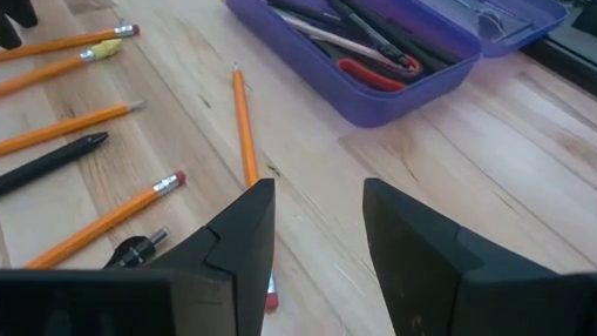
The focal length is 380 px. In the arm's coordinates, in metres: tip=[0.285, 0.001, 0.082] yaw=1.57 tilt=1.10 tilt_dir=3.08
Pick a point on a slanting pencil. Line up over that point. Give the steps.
Slanting pencil: at (103, 49)
Going straight down, the gripper lands at: (280, 308)
Offset right in the image ≈ -0.140 m
Offset up in the image ≈ 0.186 m
Image right, in the arm's axes = (cos(yaw), sin(yaw)) = (cos(1.57), sin(1.57)) = (0.001, 1.000)
Image up, in the arm's axes = (-sin(yaw), cos(yaw)) = (-1.000, 0.001)
Move = offset right · image right + offset up · image up = -0.140 · (0.001, 1.000) + 0.186 · (-1.000, 0.001) = (-0.186, -0.140) m
Target = tip + move = (0.285, 0.001) + (-0.186, -0.140) = (0.099, -0.139) m
Length of the move = √((-0.186)² + (-0.140)²) = 0.233 m
Lined up before moving (within 0.02 m)? 0.233 ≥ 0.02, so no
